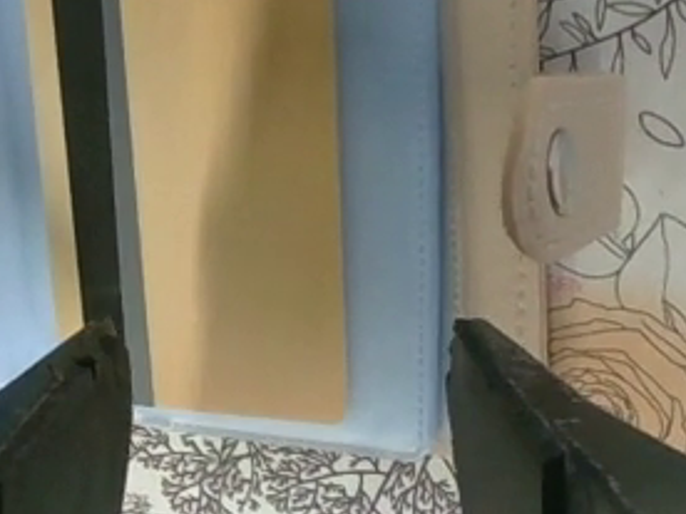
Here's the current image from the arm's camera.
(1) i need the depth for the spot at (192, 341)
Options: 0.676 m | 0.358 m | 0.189 m | 1.277 m
Solution: 0.189 m
(2) How far off is the spot at (525, 378) from whoever took this picture?
Options: 0.199 m | 0.331 m | 0.119 m | 0.552 m
Solution: 0.119 m
(3) Depth of the spot at (264, 63) from the viewer?
Options: 0.172 m | 0.097 m
Solution: 0.172 m
(4) Please tell me the depth of the spot at (234, 391) as seen from the camera.
Options: 0.056 m | 0.190 m | 0.103 m | 0.350 m
Solution: 0.190 m
(5) Compute the depth of the spot at (105, 50) in camera coordinates.
Options: 0.062 m | 0.179 m | 0.089 m | 0.126 m
Solution: 0.179 m
(6) From where this photo was taken, how far away is the spot at (649, 418)?
Options: 0.173 m | 0.100 m
Solution: 0.173 m
(7) I want to know how far the spot at (55, 58) is from the camera.
Options: 0.323 m | 0.104 m | 0.570 m | 0.183 m
Solution: 0.183 m
